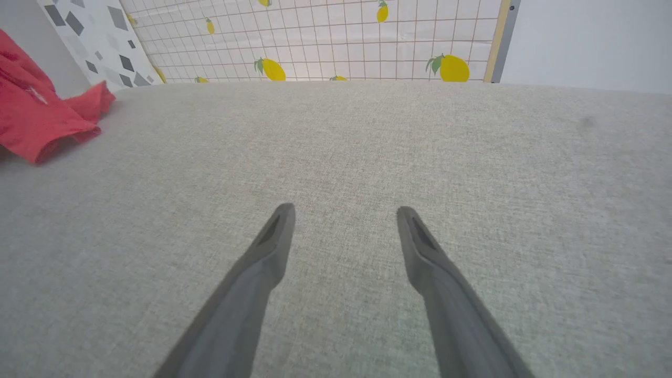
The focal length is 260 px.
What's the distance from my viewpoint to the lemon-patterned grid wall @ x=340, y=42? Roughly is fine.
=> Around 30 inches.
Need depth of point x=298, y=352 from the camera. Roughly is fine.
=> The depth is 4 inches.
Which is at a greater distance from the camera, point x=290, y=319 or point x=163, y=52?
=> Point x=163, y=52 is deeper.
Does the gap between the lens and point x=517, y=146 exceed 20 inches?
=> no
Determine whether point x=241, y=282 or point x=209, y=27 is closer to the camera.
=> Going with point x=241, y=282.
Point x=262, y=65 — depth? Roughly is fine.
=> Maybe 36 inches.
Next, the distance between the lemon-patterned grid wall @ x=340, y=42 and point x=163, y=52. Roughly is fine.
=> Around 29 inches.
